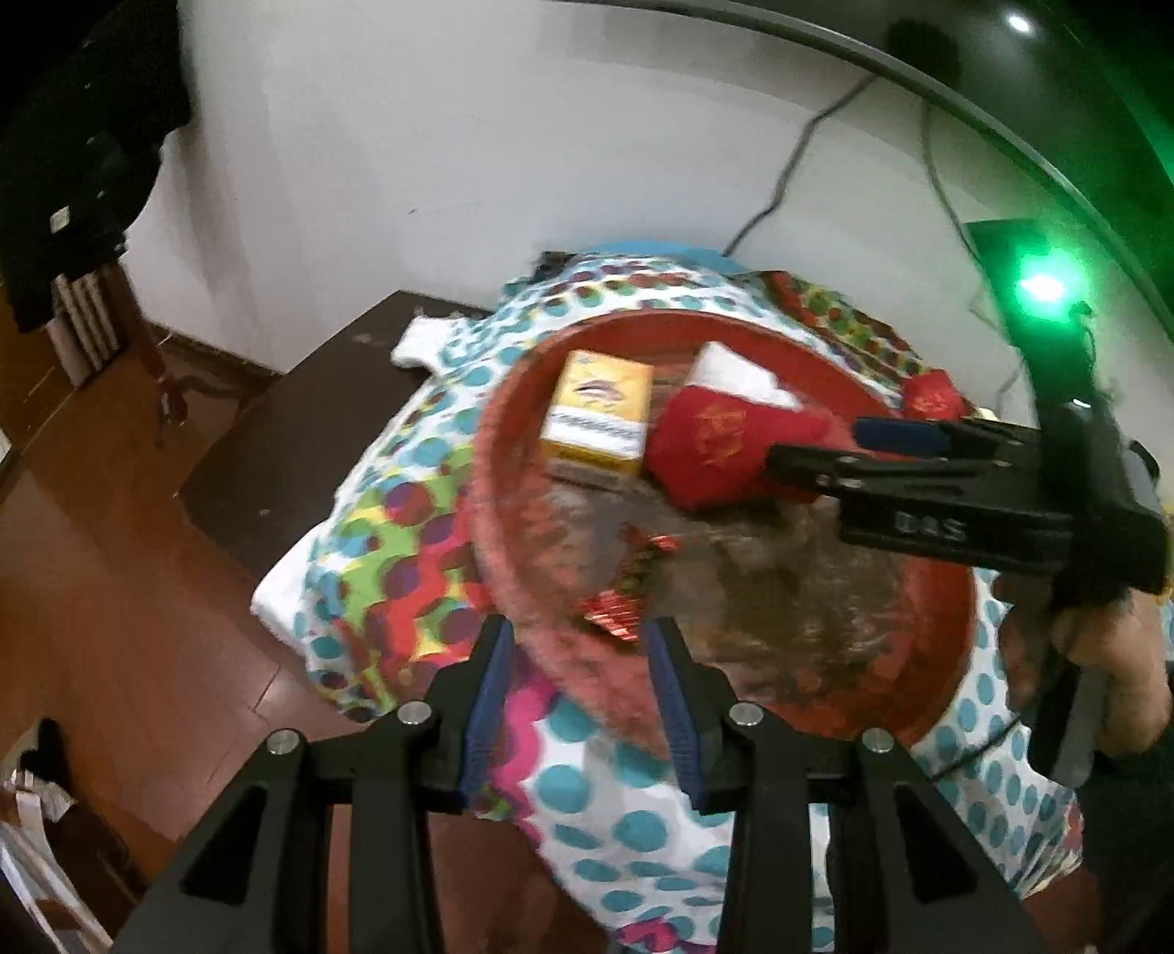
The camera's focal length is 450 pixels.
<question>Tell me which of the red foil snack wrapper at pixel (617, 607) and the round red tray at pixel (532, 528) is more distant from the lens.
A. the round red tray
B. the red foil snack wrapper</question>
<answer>A</answer>
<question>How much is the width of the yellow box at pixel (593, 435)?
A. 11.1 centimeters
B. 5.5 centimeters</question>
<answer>B</answer>
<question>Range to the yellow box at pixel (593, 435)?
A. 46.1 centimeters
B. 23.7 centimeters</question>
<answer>B</answer>
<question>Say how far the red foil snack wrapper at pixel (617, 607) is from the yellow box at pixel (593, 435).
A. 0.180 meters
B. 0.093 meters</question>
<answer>B</answer>
